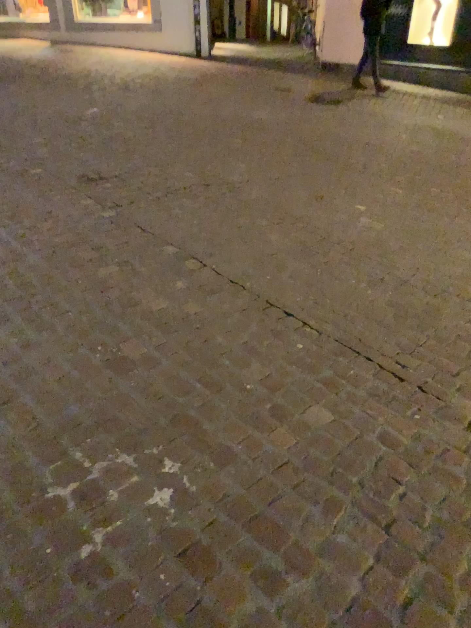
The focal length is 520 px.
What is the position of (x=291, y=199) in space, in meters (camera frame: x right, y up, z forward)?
(0.45, 0.85, 4.05)

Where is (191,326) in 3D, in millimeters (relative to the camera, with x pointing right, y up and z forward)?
(-194, -86, 2324)

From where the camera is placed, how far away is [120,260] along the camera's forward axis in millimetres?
2809

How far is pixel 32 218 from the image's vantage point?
3180 mm

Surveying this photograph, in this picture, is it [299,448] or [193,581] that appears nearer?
[193,581]

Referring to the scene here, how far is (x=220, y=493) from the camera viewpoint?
5.12 feet

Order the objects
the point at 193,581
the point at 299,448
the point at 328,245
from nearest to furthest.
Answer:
the point at 193,581
the point at 299,448
the point at 328,245

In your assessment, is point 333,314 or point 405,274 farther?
point 405,274

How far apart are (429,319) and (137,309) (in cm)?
145

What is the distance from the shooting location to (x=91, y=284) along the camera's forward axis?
255 centimetres

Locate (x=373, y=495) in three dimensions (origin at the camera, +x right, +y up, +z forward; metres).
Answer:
(0.43, -0.58, 1.60)

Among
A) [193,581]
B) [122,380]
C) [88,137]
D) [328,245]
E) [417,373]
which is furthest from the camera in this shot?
[88,137]

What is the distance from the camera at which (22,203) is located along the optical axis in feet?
11.0

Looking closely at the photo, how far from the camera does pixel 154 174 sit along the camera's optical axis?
162 inches

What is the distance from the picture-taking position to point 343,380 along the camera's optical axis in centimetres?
211

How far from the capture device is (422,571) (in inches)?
54.8

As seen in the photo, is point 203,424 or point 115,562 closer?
point 115,562

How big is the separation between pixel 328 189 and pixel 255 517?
337 centimetres

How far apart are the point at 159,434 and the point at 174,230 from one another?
5.72 feet

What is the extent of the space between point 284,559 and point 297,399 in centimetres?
67

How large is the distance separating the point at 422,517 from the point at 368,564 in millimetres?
257

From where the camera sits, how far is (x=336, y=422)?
6.18ft

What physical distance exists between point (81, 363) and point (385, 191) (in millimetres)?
3309
